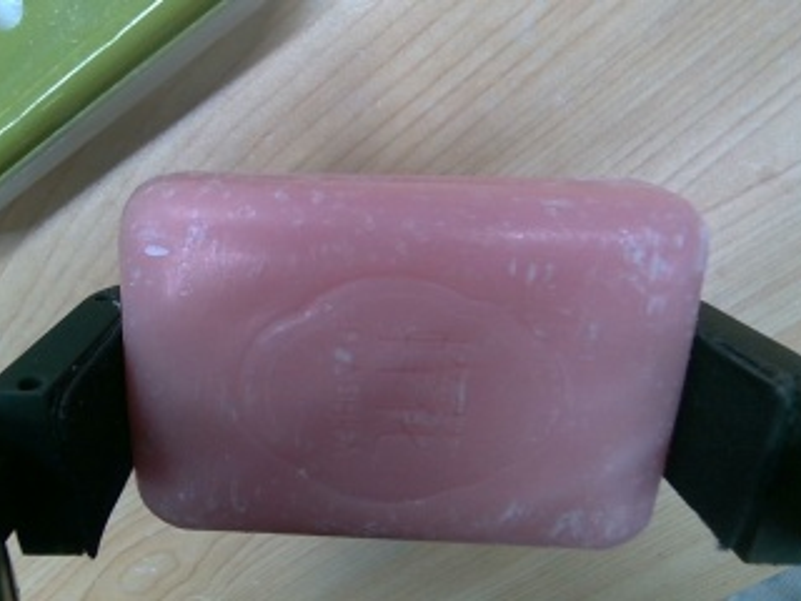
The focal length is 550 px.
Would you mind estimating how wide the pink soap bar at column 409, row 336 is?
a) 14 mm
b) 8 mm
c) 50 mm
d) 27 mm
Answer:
c
